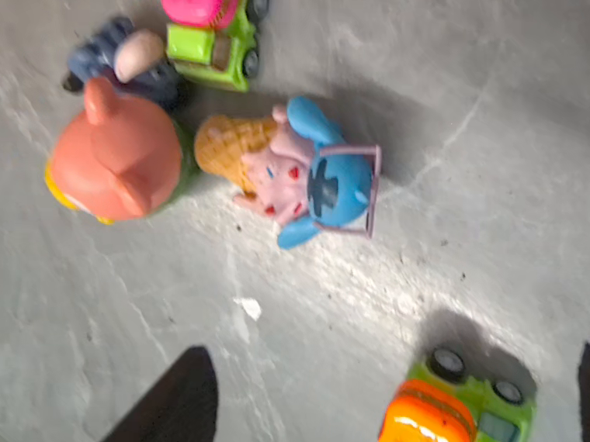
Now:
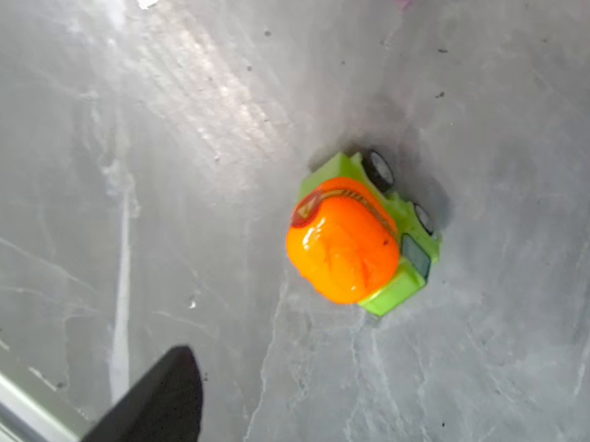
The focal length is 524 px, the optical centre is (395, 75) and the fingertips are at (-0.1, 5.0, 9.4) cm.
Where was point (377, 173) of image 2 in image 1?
[442, 366]
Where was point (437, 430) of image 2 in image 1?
out of view
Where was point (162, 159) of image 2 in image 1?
[308, 428]
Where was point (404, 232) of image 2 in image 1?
[482, 409]
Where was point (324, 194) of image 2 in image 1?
[392, 401]
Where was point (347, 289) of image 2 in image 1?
out of view
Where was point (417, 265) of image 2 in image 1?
[499, 436]
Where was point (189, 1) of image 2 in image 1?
[276, 301]
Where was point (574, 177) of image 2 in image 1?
out of view
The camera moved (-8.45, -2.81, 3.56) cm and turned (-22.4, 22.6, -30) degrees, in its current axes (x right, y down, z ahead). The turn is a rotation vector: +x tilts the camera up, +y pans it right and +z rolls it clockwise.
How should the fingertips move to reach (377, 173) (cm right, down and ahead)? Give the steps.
Match in image 1: (442, 366)
Lens distortion: small
With the camera's turn undone = (442, 366) rotated by (22.4, -22.6, 30) degrees = (146, 88)
Shift in x = 146 - 377 = -231 px
Pixels from centre = 146 - 395 = -249 px
Depth = (focal length * move right - pixels from centre * move ahead) / shift = (524 * (-8.45) - (-249) * 3.56) / (-231) = (-4427.8 - (-886.44)) / (-231) = -3541.36 / (-231) = 15.3 cm
Right of the camera ~ -0.5 cm
Down from the camera ~ 2.7 cm
From the fingertips = (right, down, depth) - fingertips = (-0.5, 2.7, 15.3) - (-0.1, 5.0, 9.4) = (-0.4, -2.3, 5.9) cm
If I closed now, would that point be between the fingertips? no
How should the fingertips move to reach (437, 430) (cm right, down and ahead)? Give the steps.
Match in image 1: out of view, so can't triangulate
Depth ~ 21.2 cm
Right of the camera ~ 1.7 cm
Down from the camera ~ 13.5 cm
From the fingertips = (right, down, depth) - fingertips = (1.7, 13.5, 21.2) - (-0.1, 5.0, 9.4) = (1.8, 8.5, 11.8) cm
If I closed now, would that point be between the fingertips? no
